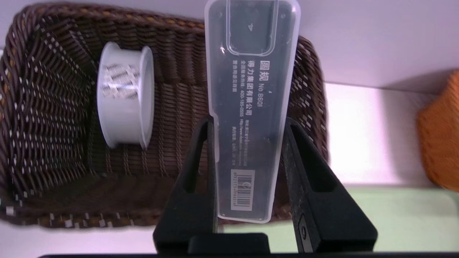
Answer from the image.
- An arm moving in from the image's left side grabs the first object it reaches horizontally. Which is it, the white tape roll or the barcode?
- the white tape roll
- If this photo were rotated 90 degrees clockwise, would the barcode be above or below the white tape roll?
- below
